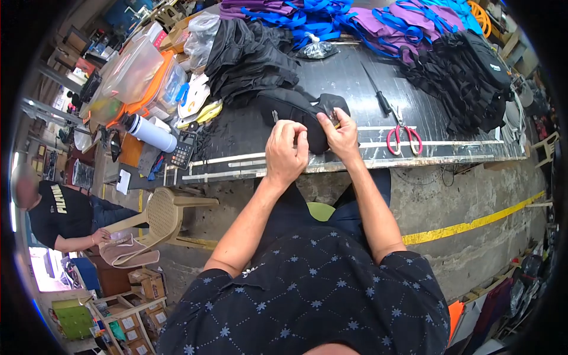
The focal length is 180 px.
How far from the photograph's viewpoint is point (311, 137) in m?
0.530

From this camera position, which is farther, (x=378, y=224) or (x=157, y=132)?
(x=157, y=132)

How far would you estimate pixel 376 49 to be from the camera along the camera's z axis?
545mm

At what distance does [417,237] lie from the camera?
1.071 metres

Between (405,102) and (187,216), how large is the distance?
179.8cm

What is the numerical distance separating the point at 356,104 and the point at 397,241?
453 mm

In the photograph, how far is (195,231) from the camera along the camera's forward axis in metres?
1.433

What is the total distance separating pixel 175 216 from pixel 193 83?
0.802 metres

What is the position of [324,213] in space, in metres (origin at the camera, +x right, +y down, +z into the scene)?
(0.135, 0.116, 0.664)

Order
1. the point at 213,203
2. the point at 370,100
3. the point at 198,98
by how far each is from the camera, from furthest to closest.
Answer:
the point at 213,203 → the point at 198,98 → the point at 370,100

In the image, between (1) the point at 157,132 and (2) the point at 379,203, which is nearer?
(2) the point at 379,203

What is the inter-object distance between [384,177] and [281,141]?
45.8cm

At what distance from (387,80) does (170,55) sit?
94.3 cm

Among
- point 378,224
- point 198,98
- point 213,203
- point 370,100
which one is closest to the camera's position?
point 378,224

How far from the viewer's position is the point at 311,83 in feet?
1.959

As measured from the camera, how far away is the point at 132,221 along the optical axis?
101.9 centimetres

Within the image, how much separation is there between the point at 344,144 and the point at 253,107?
38.7 cm

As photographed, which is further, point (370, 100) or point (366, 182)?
point (370, 100)

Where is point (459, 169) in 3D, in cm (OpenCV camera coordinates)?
(143.4, -10.8, 100.5)

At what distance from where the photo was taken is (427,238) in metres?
1.047

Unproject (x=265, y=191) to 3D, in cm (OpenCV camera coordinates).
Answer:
(-4.9, 2.1, 39.1)

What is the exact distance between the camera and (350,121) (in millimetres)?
366

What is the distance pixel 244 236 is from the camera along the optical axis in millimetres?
381
